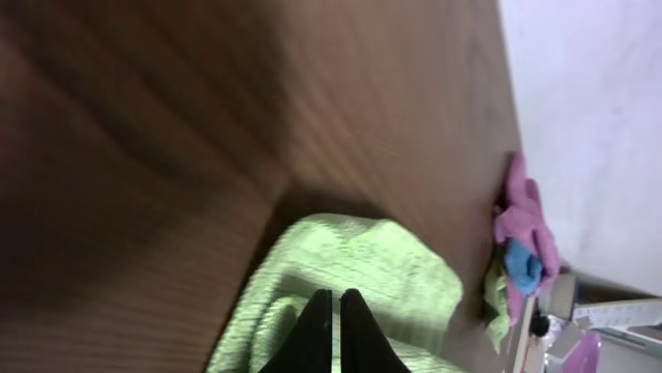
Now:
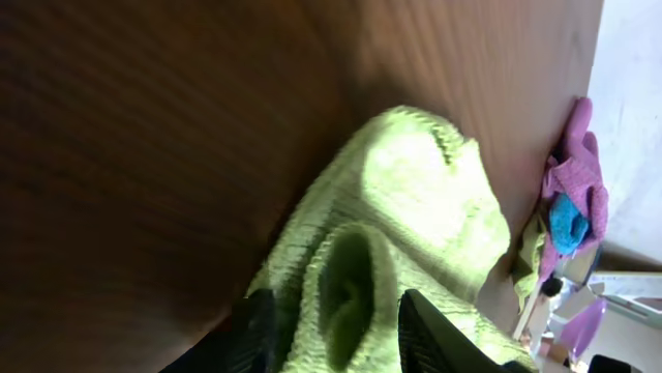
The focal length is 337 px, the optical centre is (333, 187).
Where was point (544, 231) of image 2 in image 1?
[503, 274]
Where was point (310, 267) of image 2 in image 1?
[258, 334]
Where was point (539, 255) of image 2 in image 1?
[504, 297]
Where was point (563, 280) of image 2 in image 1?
[550, 317]
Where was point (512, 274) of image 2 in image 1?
[485, 318]
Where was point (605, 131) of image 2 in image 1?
[548, 174]
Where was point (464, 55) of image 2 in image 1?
[374, 154]
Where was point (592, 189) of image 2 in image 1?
[535, 231]
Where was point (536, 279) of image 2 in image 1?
[507, 320]
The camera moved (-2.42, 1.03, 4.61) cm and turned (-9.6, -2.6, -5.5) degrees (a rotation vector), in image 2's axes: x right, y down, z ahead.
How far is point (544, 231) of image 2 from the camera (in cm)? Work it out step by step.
In image 1: (503, 274)
Lens distortion: small
Corrected for the turn = (503, 274) rotated by (9.6, 2.6, 5.5) degrees = (510, 233)
Disparity in x = 510 − 544 = -34 px
Pixels from centre = 510 − 333 = 177 px
Depth = (focal length × move right − pixels from centre × move ahead) ÷ disparity = (337 × (-2.42) − 177 × 4.61) ÷ (-34) = (-815.54 − 815.97) ÷ (-34) = -1631.51 ÷ (-34) = 48.0 cm
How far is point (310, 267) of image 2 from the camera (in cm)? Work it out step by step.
In image 1: (258, 334)
Lens distortion: small
Corrected for the turn = (258, 334) rotated by (9.6, 2.6, 5.5) degrees = (267, 263)
Disparity in x = 267 − 310 = -43 px
Pixels from centre = 267 − 333 = -66 px
Depth = (focal length × move right − pixels from centre × move ahead) ÷ disparity = (337 × (-2.42) − (-66) × 4.61) ÷ (-43) = (-815.54 − (-304.26)) ÷ (-43) = -511.28 ÷ (-43) = 11.9 cm
